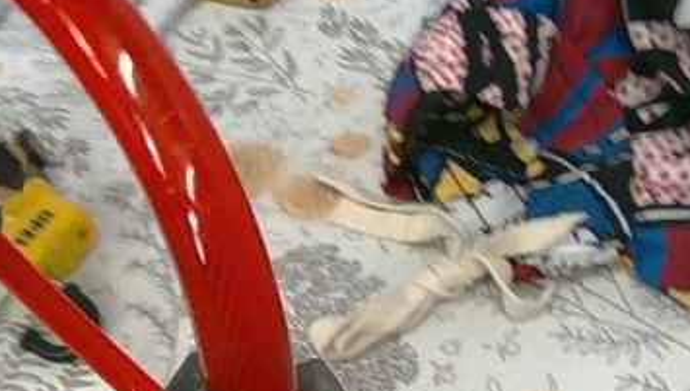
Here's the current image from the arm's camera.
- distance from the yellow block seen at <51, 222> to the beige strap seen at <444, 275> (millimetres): 176
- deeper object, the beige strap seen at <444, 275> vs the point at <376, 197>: point at <376, 197>
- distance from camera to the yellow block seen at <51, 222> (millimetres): 371
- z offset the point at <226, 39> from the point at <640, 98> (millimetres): 132
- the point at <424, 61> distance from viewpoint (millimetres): 349
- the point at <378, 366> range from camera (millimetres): 337
